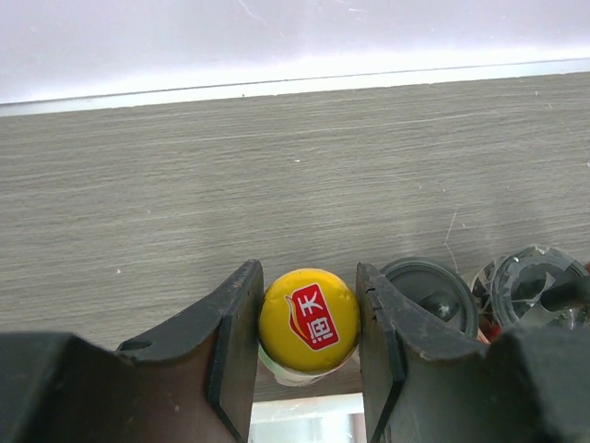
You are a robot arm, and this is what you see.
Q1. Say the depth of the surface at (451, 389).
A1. 48 millimetres

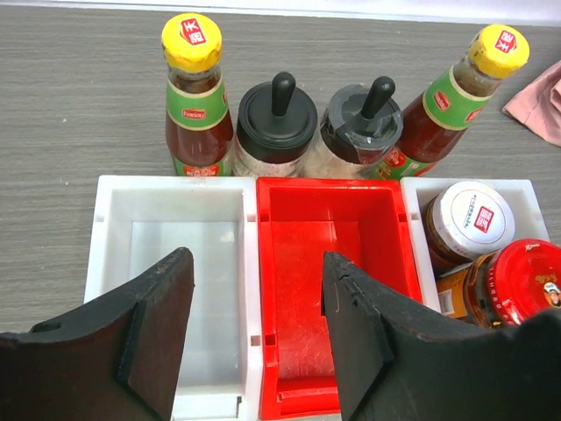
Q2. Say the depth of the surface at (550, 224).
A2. 419 millimetres

